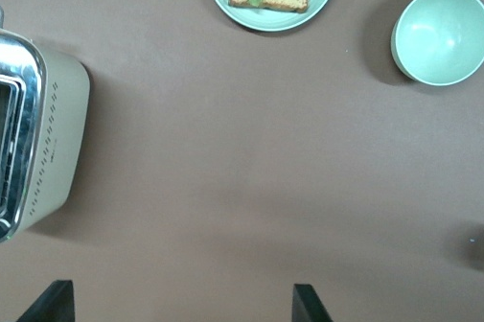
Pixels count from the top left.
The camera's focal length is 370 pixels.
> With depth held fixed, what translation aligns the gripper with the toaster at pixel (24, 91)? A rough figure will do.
left by 19 centimeters, up by 12 centimeters
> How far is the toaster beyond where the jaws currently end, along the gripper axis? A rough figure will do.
about 26 centimeters
